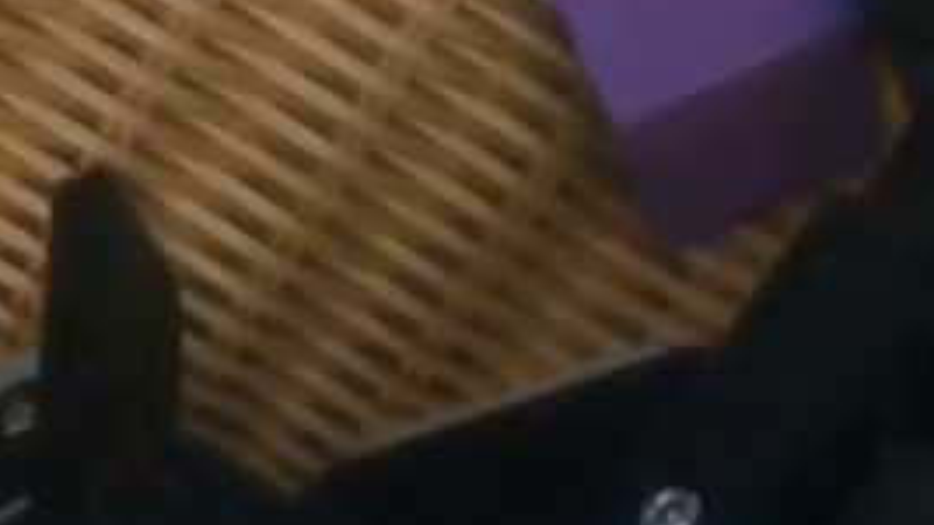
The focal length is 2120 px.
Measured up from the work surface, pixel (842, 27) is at 3.5 centimetres.
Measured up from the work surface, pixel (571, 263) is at 0.0 centimetres.
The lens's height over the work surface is 25.6 centimetres.
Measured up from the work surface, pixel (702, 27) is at 2.9 centimetres.
